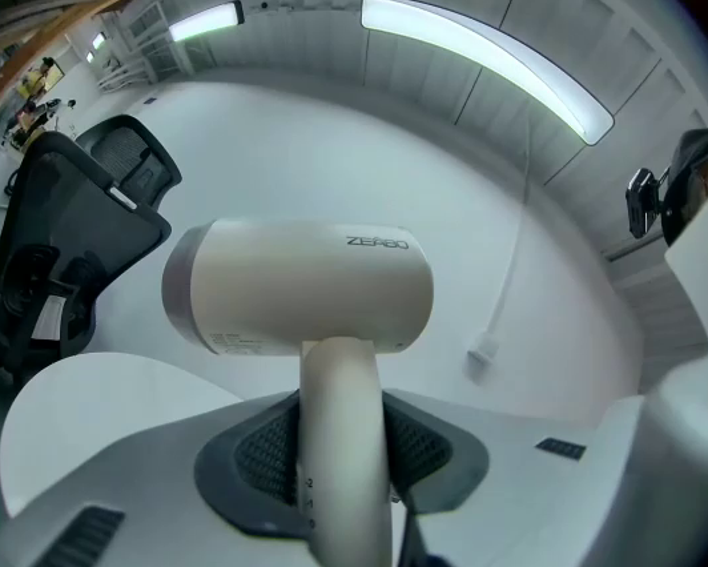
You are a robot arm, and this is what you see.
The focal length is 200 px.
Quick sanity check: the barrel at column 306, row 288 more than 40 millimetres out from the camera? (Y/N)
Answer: Y.
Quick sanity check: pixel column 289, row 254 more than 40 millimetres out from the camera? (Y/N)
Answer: Y.
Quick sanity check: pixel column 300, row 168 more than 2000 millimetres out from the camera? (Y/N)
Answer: N.
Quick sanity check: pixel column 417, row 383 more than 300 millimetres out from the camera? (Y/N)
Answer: Y.
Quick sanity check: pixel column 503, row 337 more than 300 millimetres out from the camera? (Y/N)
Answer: Y.
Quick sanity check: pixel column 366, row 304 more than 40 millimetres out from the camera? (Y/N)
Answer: Y.
